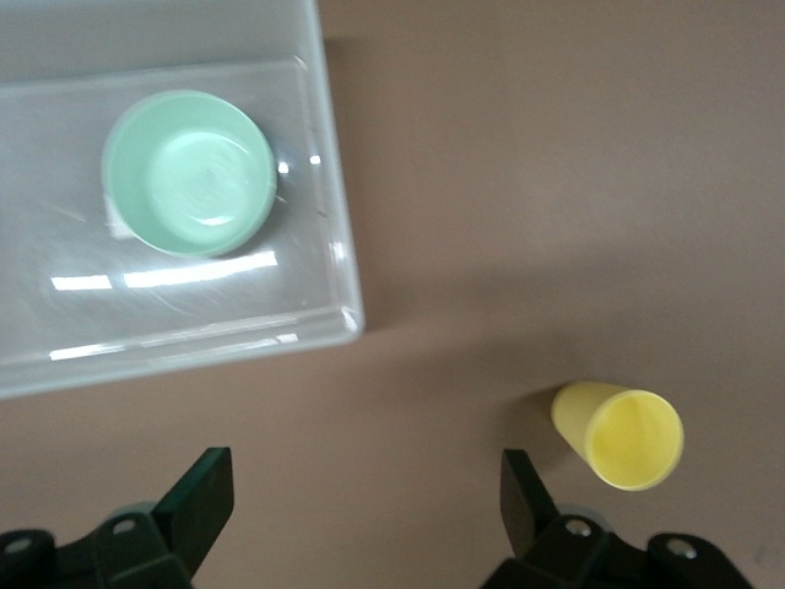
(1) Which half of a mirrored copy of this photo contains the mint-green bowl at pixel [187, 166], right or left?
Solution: Right
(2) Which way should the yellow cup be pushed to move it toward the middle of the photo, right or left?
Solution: Left
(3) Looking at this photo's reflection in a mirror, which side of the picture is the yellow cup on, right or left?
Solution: Left
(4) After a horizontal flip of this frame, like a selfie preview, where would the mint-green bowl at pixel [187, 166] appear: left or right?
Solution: Right
